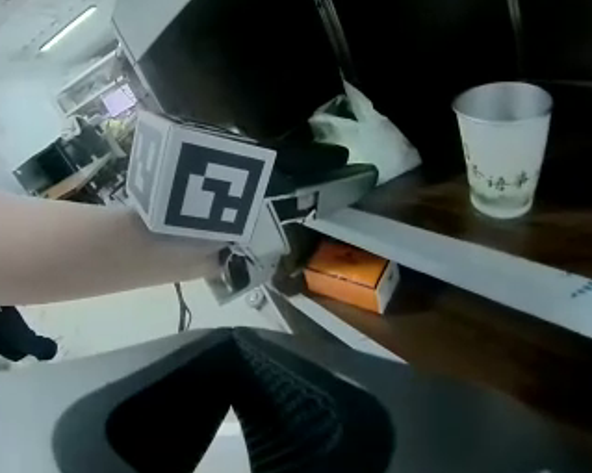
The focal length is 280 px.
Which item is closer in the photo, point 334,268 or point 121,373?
point 121,373

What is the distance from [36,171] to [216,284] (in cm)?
299.4

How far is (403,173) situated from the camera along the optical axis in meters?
0.291

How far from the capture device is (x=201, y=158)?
13.5 centimetres

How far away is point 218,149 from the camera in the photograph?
0.450 feet

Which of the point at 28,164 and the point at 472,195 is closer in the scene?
the point at 472,195

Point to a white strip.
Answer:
(572,290)

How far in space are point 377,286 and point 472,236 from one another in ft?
0.828

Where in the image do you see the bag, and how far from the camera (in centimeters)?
(372, 138), 26.2 centimeters

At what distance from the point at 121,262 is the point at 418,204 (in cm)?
24.5

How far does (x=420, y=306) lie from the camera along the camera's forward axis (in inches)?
17.98

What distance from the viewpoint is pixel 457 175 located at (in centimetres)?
26.1

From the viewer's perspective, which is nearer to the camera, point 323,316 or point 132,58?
point 132,58

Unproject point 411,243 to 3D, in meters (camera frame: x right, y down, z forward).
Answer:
(0.092, 0.008, 0.227)

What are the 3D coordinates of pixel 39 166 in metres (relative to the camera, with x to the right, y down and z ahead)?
(-2.438, -0.591, 1.944)

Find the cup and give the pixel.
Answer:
[503,151]

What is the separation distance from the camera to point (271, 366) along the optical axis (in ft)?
0.289

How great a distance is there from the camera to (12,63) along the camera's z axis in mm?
2213

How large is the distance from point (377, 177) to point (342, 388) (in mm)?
218

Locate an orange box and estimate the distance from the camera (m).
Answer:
(351, 273), 0.472 m

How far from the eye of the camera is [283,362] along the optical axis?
0.284 ft
